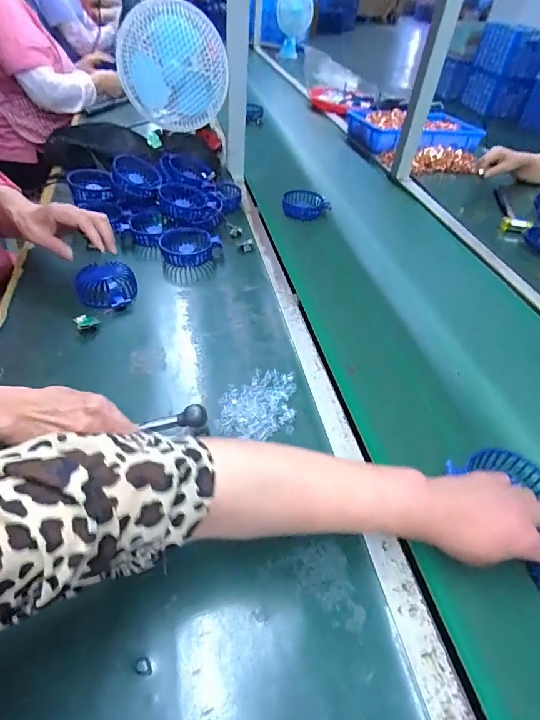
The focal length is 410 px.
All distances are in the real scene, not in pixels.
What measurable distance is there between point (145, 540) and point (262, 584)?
0.150 meters

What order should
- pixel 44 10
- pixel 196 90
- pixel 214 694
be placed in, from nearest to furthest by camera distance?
pixel 214 694 → pixel 196 90 → pixel 44 10

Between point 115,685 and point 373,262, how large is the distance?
1175 millimetres

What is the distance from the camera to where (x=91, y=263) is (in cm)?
64.5

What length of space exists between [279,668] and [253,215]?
2.505ft

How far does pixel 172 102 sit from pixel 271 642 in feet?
3.045

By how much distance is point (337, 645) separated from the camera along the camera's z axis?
335mm

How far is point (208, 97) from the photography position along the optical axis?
0.836 metres

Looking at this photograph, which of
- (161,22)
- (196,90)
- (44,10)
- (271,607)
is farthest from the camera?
(44,10)

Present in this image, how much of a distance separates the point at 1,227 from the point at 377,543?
2.444ft

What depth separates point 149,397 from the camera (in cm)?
51.4

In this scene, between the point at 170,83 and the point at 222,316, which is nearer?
the point at 222,316

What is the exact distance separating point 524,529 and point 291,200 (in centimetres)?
71.7

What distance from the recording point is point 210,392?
0.509m

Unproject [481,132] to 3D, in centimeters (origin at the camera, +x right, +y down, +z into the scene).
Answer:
(60.6, -65.1, 117.3)

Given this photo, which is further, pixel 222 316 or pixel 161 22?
pixel 161 22

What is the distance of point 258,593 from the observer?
14.10 inches

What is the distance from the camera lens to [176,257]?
0.687 meters

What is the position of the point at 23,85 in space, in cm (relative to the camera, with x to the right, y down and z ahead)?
(-66.3, -73.9, 110.1)

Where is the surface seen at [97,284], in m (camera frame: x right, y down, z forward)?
(-0.257, -0.112, 0.608)

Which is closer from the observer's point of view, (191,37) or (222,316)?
(222,316)

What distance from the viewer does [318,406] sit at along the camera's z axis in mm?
505

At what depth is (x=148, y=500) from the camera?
0.256 metres
